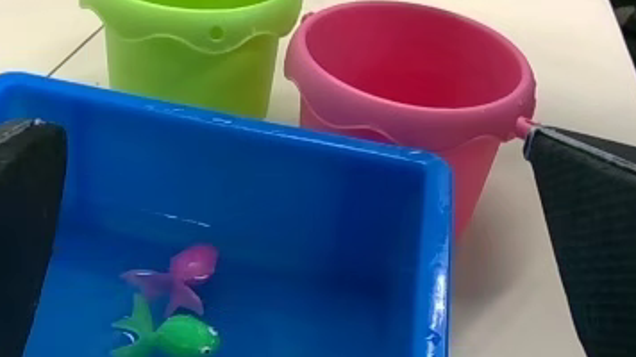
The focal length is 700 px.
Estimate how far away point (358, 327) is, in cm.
28.8
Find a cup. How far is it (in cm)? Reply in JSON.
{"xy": [195, 15], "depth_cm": 34.6}
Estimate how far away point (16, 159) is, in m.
0.08
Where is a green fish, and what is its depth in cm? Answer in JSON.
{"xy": [186, 340], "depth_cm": 25.5}
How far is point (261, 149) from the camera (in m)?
0.28
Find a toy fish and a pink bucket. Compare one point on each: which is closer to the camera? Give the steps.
Toy fish: pixel (195, 265), depth ≈ 28.8 cm
Pink bucket: pixel (410, 75), depth ≈ 38.6 cm
Compare the depths: 28.8 < 38.6
Answer: toy fish
